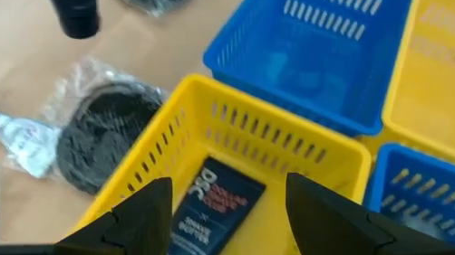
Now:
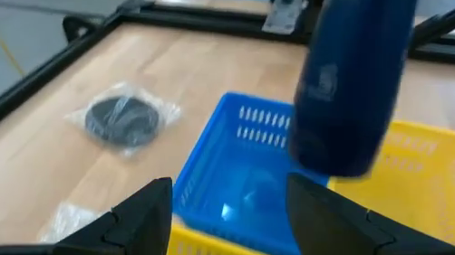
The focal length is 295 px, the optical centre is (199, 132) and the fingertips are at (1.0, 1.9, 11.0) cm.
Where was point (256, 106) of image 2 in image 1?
out of view
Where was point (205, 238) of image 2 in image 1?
[235, 93]
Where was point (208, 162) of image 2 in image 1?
[250, 30]
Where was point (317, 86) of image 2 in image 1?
out of view
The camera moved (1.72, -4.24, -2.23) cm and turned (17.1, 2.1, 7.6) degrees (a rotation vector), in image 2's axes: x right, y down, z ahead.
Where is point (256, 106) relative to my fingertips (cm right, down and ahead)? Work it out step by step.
Same point in image 1: out of view, so can't triangulate
Estimated depth ≈ 30.6 cm
Right of the camera = (x − centre x) × depth / focal length = (256 − 199) × 30.6 / 295 = 5.9 cm
Down from the camera = (y − centre y) × depth / focal length = (106 − 132) × 30.6 / 295 = -2.7 cm
Offset = (right, down, depth) − fingertips = (5.9, -2.7, 30.6) − (1.0, 1.9, 11.0) = (4.9, -4.6, 19.6) cm
Between the fingers? no
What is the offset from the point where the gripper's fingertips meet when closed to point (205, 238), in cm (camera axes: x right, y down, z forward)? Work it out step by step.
Same point in image 1: (235, 93)
Lens distortion: small
Without the rotation = (235, 93) rotated by (-17.1, -2.1, -7.6) degrees = (225, 178)
Parallax in y = 178 − 238 = -60 px
Pixels from centre = 178 − 132 = 46 px
Depth = (focal length × move down − pixels from centre × move ahead) / parallax = (295 × (-4.24) − 46 × (-2.23)) / (-60) = (-1250.8 − (-102.58)) / (-60) = -1148.22 / (-60) = 19.1 cm
Right of the camera = (x − centre x) × depth / focal length = (205 − 199) × 19.1 / 295 = 0.4 cm
Down from the camera = (y − centre y) × depth / focal length = (238 − 132) × 19.1 / 295 = 6.9 cm
Offset = (right, down, depth) − fingertips = (0.4, 6.9, 19.1) − (1.0, 1.9, 11.0) = (-0.6, 5.0, 8.1) cm
Between the fingers? no
